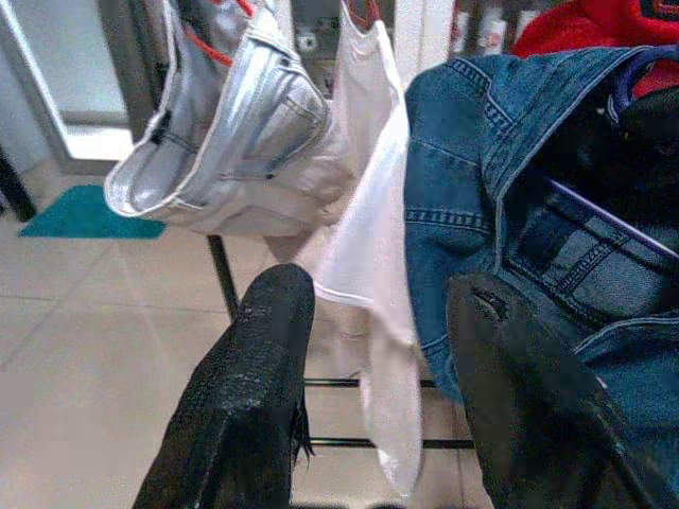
how far away is the spot at pixel (266, 198) from the camera in this shot
50 centimetres.
Give me the direct distance from the spot at pixel (469, 140) to the spot at pixel (199, 379).
Around 29 centimetres.
Give me the range from the camera to the spot at pixel (469, 140).
Somewhere near 32 centimetres.
For this image, is the camera closer to the spot at pixel (625, 179) or not, when compared with the spot at pixel (199, 379)? True or false?
false
How long would a straight line from the spot at pixel (657, 304) to the spot at pixel (534, 390) be?
Looks like 28 centimetres.
